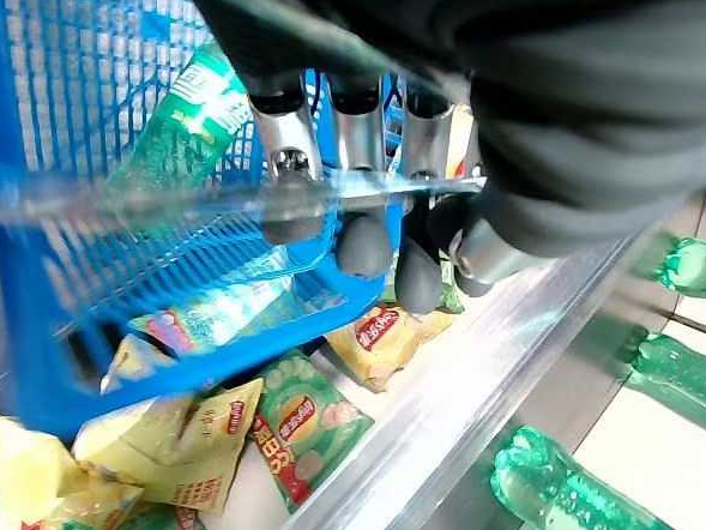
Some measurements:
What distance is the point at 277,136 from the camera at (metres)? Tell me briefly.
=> 0.118 meters, roughly.
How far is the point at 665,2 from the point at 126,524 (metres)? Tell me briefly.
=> Roughly 0.489 meters.
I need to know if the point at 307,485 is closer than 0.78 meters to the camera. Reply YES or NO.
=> YES
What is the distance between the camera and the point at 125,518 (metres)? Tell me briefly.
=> 0.353 meters.
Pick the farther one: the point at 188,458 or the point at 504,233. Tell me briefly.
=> The point at 188,458, I'd say.
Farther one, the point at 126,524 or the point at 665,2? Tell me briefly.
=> The point at 126,524 sits farther back.
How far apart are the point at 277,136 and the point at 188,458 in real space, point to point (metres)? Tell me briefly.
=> It's about 0.387 meters.
